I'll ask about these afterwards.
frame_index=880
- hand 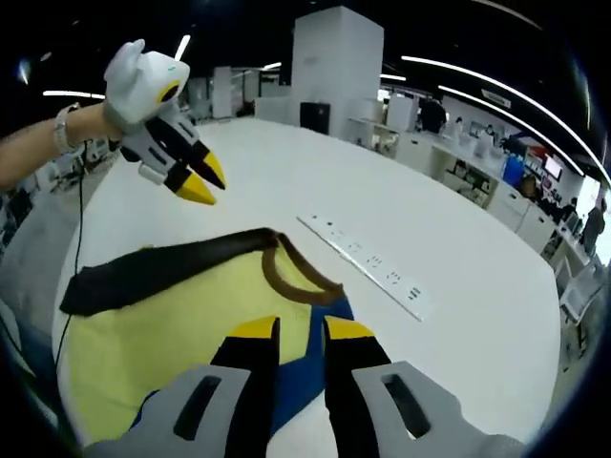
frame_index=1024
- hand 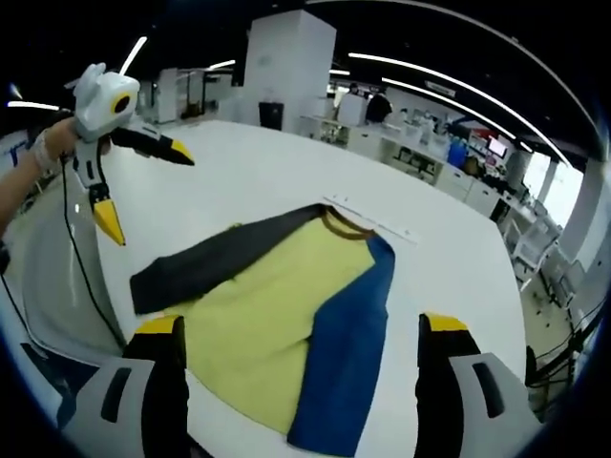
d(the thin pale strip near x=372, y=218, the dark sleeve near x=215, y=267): 16.2 inches
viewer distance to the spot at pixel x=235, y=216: 18.0 inches
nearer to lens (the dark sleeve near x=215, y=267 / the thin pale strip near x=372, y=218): the dark sleeve
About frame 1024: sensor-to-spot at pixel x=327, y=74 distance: 106.1 inches
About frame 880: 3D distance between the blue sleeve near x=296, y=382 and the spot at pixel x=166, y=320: 7.0 inches
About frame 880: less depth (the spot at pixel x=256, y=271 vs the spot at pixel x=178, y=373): the spot at pixel x=178, y=373
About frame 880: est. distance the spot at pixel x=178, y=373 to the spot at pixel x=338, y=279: 9.8 inches
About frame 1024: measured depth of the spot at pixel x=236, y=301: 11.0 inches
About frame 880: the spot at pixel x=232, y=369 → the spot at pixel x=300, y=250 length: 10.6 inches
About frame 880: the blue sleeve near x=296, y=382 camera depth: 6.1 inches
